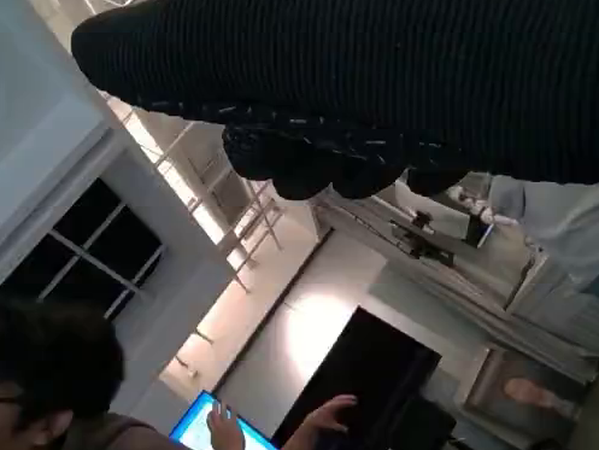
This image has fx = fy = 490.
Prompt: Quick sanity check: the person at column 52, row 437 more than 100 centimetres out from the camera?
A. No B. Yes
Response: A

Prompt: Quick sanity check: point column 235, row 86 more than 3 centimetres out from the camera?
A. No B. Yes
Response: B

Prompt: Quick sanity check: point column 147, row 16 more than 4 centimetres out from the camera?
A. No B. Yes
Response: B

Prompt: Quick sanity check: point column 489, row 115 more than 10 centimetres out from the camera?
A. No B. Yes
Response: A

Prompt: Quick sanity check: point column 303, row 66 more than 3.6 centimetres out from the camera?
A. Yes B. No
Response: A

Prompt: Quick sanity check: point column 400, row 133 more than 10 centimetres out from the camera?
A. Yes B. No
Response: B

